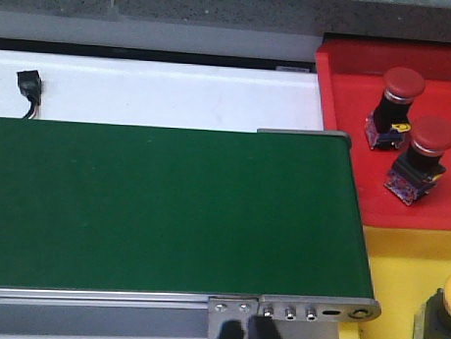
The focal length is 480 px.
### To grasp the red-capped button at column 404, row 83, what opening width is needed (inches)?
Measured across, the red-capped button at column 404, row 83 comes to 1.5 inches.

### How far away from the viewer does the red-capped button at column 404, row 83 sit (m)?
In camera coordinates, the red-capped button at column 404, row 83 has a depth of 0.439 metres.

